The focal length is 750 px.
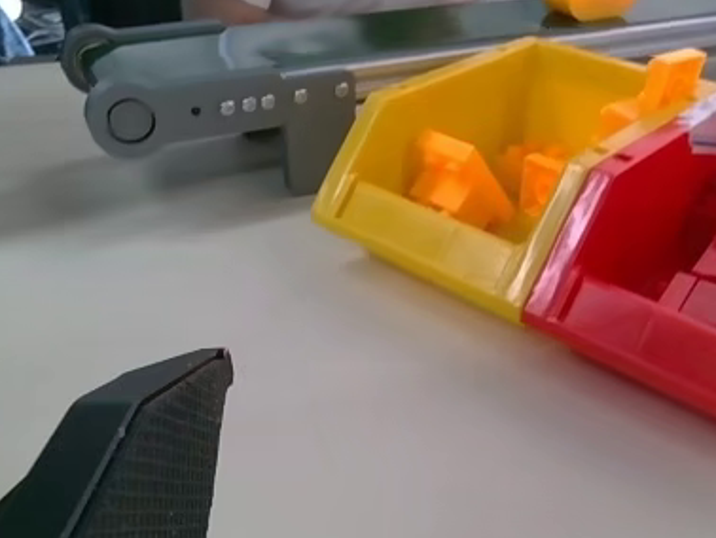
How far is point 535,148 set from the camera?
429 mm

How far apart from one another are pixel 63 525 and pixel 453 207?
31.0 cm

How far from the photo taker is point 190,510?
0.276ft

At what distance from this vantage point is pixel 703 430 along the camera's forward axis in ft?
0.895

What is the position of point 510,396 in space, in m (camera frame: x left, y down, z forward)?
(-0.061, 0.051, 0.292)

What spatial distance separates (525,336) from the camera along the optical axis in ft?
1.061

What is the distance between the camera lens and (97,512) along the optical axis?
0.065m

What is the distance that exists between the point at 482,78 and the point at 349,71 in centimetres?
7.2

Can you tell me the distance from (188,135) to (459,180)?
0.466 ft

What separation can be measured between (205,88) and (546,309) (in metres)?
0.212

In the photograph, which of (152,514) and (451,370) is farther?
(451,370)

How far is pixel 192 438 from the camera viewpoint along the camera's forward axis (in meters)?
0.088

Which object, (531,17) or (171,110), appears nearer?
(171,110)

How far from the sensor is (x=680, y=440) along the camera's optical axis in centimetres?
26.9

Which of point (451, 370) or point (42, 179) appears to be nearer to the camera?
point (451, 370)

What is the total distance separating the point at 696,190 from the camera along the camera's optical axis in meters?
0.348

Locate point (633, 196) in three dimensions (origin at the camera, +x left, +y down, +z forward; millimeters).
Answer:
(-113, -30, 302)

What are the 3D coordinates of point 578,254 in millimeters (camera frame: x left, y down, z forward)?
(-85, -5, 284)

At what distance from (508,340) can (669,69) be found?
5.74 inches

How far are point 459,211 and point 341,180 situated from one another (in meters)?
0.058

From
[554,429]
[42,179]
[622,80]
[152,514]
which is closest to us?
[152,514]

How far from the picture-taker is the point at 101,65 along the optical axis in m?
0.411

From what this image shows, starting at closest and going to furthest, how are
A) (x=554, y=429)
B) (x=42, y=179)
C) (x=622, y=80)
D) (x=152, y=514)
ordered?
(x=152, y=514) → (x=554, y=429) → (x=622, y=80) → (x=42, y=179)
